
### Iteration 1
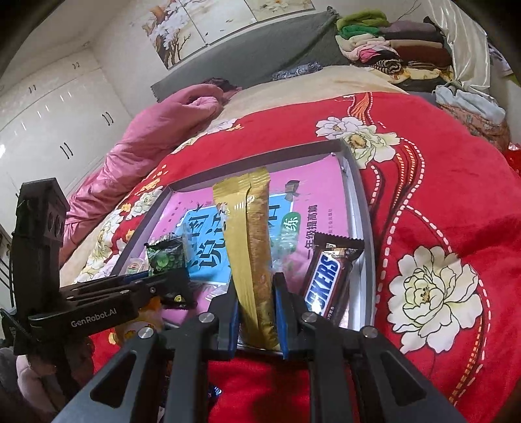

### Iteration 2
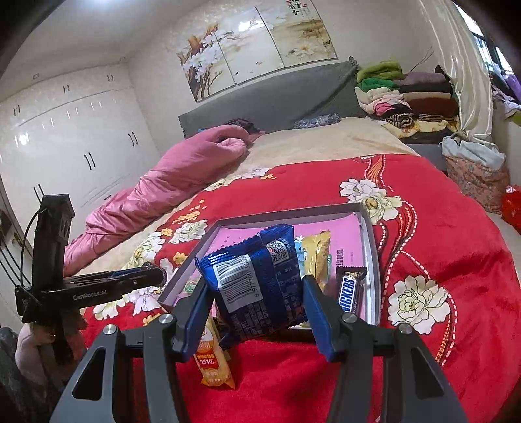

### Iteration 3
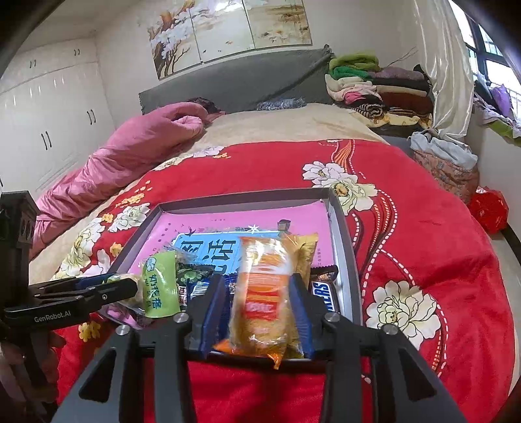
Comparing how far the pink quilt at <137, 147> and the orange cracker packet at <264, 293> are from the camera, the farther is the pink quilt.
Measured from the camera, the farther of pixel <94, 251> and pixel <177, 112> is pixel <177, 112>.
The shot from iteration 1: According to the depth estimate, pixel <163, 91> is 1736 mm from the camera.
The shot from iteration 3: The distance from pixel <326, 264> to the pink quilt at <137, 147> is 775 mm.
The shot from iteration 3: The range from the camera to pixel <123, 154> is 599 mm.
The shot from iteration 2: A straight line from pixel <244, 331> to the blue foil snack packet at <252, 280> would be 34 mm long.
